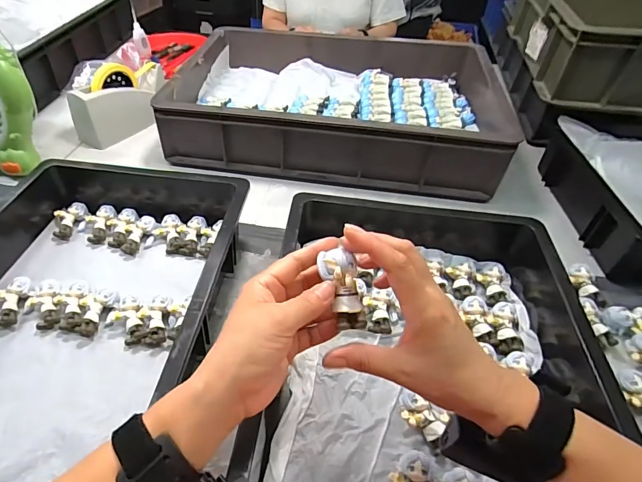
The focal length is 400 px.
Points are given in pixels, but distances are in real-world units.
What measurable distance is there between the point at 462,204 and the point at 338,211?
202 mm

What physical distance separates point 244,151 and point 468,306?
15.88 inches

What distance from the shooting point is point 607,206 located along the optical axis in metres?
0.534

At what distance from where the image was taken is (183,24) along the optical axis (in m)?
1.959

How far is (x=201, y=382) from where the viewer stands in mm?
229

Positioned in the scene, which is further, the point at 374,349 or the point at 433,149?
the point at 433,149

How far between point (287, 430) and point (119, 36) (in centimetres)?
103.1

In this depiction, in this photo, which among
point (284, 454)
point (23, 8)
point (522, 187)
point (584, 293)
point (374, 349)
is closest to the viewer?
point (374, 349)

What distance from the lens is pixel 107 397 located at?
0.369 meters

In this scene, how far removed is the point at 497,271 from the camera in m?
0.514

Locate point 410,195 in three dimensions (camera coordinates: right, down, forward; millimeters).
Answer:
(140, -72, 656)

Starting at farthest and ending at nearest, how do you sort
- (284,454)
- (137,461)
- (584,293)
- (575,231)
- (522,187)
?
(522,187) > (575,231) > (584,293) > (284,454) > (137,461)

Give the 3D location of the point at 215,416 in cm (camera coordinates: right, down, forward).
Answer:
(-6.3, 10.3, 22.7)

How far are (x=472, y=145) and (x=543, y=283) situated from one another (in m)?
0.218

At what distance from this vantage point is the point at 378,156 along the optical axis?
2.055 feet

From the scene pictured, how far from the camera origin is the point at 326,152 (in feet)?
2.088

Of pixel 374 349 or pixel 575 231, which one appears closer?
pixel 374 349

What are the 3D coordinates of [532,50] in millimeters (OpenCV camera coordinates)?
(359, -328, 736)

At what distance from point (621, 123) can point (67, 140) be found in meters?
0.956

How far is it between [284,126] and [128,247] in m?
0.289

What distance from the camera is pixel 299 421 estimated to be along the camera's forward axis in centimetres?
38.2

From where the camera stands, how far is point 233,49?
85.0 centimetres

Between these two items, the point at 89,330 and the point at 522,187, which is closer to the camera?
the point at 89,330
